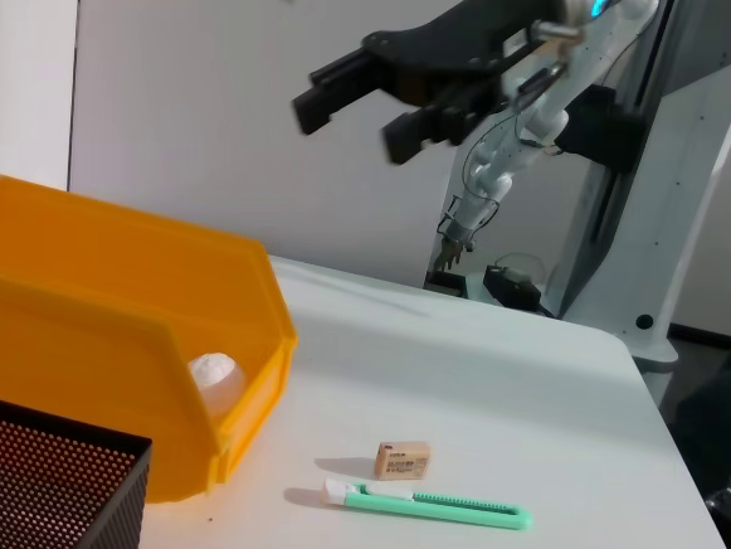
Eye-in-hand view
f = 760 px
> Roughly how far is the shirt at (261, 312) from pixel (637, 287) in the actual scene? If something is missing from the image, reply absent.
absent
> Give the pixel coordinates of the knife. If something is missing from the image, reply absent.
(430, 506)
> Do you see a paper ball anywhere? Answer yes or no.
yes
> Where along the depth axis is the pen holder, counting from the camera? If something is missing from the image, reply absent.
11.9 inches
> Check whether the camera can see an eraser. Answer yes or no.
yes
